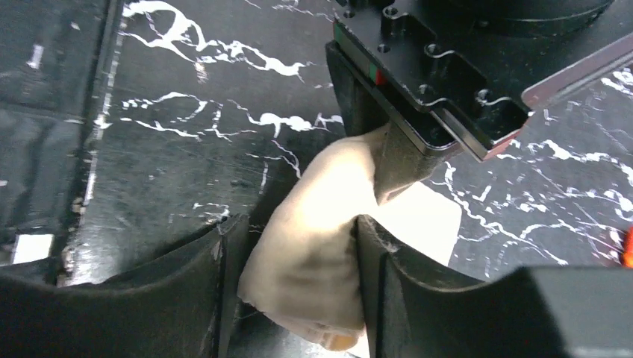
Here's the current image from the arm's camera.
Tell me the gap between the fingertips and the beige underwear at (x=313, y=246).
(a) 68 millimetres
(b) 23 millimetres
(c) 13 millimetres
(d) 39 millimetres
b
